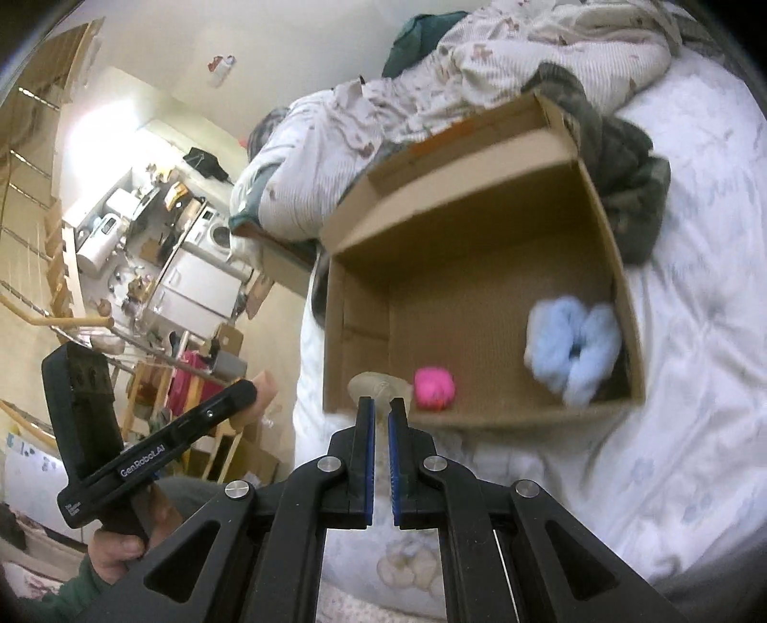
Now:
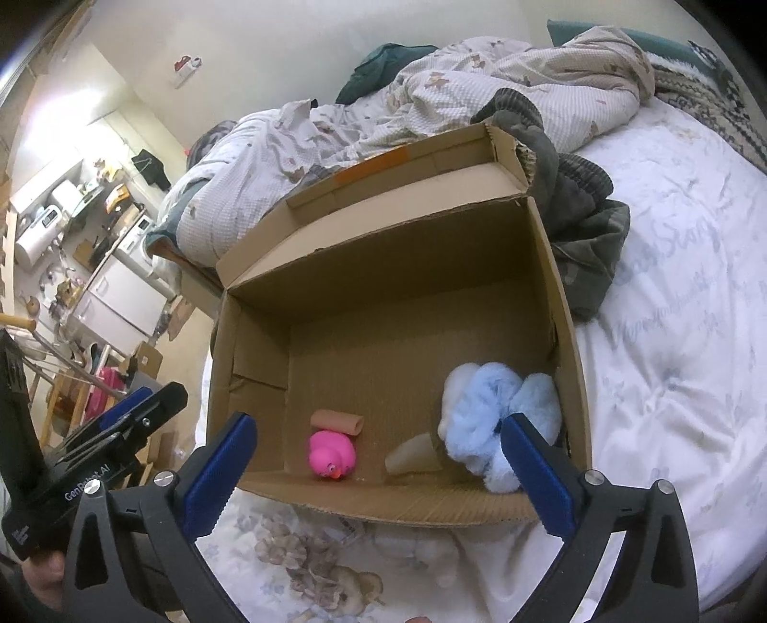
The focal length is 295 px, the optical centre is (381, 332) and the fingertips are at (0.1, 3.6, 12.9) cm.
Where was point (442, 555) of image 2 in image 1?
[530, 469]
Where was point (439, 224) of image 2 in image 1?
[508, 185]
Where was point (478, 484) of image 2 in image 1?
[557, 402]
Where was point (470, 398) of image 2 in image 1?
[549, 324]
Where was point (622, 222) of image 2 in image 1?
[663, 176]
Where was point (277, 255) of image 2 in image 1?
[372, 222]
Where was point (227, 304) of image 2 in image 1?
[333, 267]
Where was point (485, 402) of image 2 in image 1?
[561, 327]
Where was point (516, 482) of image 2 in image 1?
[589, 393]
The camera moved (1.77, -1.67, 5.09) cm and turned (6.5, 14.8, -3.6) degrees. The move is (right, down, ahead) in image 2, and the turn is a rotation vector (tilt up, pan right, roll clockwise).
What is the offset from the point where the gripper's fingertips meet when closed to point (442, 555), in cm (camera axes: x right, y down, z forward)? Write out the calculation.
In image 1: (530, 469)
Lens distortion: too large to triangulate
Depth by eye ≈ 16.0 cm
Right of the camera ≈ 4.3 cm
Down from the camera ≈ 15.6 cm
From the fingertips = (right, down, depth) - fingertips = (4.3, 15.6, 16.0) - (0.1, 3.6, 12.9) = (4.2, 12.0, 3.1) cm
If I closed now, would that point be between the fingertips? no
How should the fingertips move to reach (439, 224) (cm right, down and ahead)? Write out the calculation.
In image 1: (508, 185)
Lens distortion: too large to triangulate
Depth by eye ≈ 18.8 cm
Right of the camera ≈ 4.0 cm
Down from the camera ≈ -7.3 cm
From the fingertips = (right, down, depth) - fingertips = (4.0, -7.3, 18.8) - (0.1, 3.6, 12.9) = (3.9, -10.9, 5.9) cm
If I closed now, would that point be between the fingertips? no
